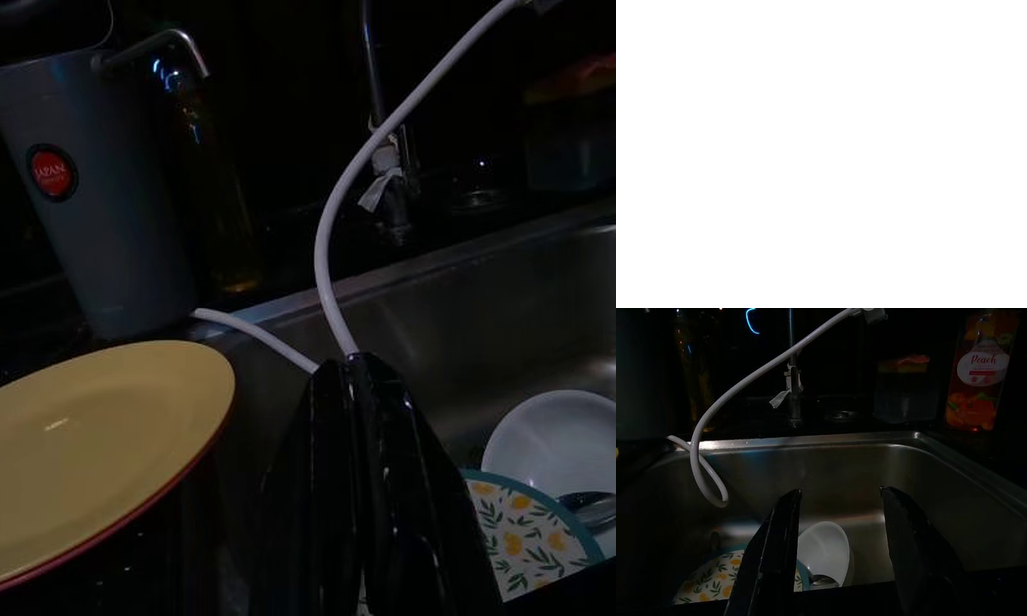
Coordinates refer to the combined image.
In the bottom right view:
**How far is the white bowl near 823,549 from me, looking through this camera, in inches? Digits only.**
19

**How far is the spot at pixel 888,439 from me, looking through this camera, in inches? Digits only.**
22

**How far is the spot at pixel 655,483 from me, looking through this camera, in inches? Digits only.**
18

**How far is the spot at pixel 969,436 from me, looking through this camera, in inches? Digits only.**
19

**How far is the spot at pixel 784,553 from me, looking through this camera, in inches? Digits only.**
3

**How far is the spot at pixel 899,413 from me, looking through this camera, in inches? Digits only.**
23

